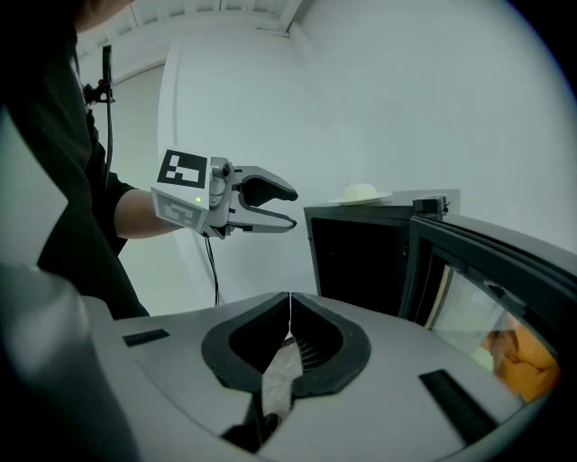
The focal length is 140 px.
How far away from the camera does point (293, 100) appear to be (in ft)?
2.233

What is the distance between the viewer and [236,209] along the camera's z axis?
17.5 cm

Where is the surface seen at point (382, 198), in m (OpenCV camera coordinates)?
(0.207, -0.063, 0.268)

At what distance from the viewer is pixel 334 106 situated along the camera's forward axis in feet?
2.322

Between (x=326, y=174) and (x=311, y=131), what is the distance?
0.292 metres

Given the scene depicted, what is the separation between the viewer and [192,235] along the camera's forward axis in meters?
0.623

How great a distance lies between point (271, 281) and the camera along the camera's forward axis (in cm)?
78.5

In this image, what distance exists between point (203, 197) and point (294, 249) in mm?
701

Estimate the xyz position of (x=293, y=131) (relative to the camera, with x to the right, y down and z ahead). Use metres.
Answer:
(0.019, -0.569, 0.711)

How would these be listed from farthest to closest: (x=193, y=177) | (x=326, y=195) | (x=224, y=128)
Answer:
1. (x=326, y=195)
2. (x=224, y=128)
3. (x=193, y=177)

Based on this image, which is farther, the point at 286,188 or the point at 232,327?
the point at 286,188

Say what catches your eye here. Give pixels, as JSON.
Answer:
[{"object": "thin dark cable", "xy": [213, 267]}]

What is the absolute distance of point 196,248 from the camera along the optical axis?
63.6 centimetres

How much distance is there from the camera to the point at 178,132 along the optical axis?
526 millimetres

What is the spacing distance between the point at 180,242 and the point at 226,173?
676mm

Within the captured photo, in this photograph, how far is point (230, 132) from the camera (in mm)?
613

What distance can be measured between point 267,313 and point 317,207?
0.345 meters

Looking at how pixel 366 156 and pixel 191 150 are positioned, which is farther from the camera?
pixel 366 156
